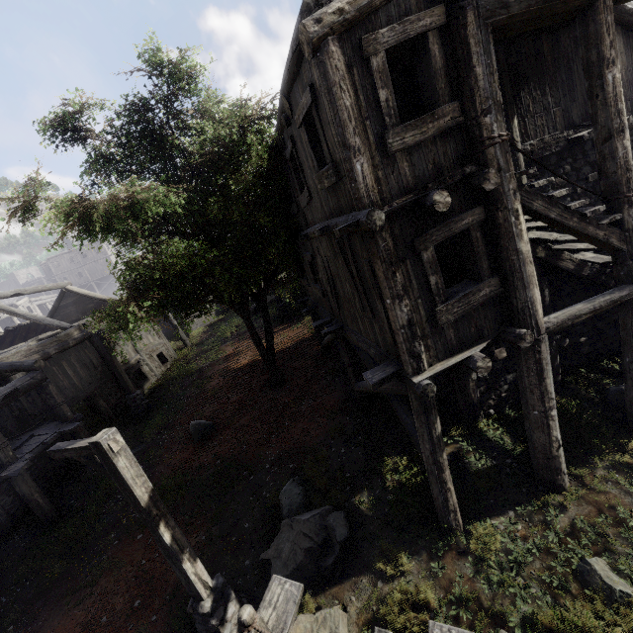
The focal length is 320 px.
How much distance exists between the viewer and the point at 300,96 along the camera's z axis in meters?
5.71

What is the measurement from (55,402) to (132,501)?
34.2 ft

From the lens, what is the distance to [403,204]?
15.5ft

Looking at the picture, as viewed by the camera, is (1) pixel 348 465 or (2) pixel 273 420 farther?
(2) pixel 273 420

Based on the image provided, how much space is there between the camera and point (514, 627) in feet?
15.9

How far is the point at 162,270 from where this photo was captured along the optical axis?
27.8 ft

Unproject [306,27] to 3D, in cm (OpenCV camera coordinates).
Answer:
(-14, -383, 420)

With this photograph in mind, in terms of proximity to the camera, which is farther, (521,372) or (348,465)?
(348,465)

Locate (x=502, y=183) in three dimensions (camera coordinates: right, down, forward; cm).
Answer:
(293, -209, 498)

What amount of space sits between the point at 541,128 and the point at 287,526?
11.1 metres

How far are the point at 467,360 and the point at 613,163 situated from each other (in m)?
4.21

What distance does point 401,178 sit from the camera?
4.89m

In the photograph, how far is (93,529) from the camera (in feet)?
31.9

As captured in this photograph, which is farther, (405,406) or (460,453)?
(460,453)

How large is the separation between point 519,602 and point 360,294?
5.72 m

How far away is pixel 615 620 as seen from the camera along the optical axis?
4.52 m

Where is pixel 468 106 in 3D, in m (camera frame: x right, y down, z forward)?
(2.32, -3.22, 4.84)

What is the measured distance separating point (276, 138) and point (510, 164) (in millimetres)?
6075

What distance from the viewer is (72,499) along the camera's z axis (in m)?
11.9

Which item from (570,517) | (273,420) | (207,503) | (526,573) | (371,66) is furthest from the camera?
(273,420)

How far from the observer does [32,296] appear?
72000mm

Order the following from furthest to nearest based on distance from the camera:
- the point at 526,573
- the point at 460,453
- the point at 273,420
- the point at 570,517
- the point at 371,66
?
the point at 273,420 > the point at 460,453 > the point at 570,517 > the point at 526,573 > the point at 371,66

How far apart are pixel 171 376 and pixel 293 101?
18257 mm
